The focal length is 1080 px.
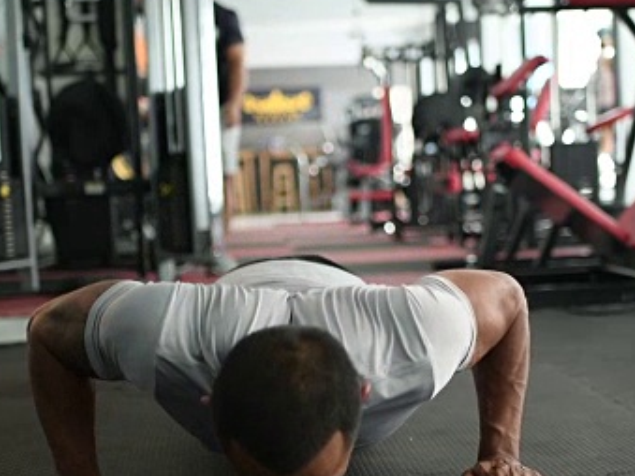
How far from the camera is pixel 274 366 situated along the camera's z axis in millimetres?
1123

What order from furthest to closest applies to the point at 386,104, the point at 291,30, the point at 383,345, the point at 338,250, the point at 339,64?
1. the point at 339,64
2. the point at 291,30
3. the point at 386,104
4. the point at 338,250
5. the point at 383,345

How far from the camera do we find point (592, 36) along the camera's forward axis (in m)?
9.71

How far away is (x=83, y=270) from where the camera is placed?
19.0 feet

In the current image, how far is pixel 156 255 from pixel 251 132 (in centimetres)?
1313

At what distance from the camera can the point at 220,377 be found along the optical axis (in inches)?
45.9

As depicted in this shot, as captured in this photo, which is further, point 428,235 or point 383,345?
point 428,235

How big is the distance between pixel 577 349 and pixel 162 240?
7.86 ft

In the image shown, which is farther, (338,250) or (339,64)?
(339,64)

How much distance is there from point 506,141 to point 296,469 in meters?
5.48

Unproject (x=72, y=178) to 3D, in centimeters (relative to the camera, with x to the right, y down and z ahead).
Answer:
(-127, -31, 569)

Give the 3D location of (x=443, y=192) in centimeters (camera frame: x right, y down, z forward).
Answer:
(93, -34, 795)

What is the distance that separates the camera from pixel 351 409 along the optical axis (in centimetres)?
116

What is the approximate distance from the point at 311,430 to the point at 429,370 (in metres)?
0.28

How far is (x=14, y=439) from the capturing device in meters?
2.28

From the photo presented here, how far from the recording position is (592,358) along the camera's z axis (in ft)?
9.89

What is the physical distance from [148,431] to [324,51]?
15.0 metres

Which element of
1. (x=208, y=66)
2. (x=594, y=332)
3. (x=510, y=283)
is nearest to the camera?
(x=510, y=283)

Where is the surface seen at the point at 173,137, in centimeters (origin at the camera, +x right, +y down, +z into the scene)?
(-67, -46, 504)

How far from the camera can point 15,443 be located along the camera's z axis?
2242 millimetres

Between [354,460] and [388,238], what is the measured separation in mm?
6837

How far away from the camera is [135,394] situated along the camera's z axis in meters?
2.75
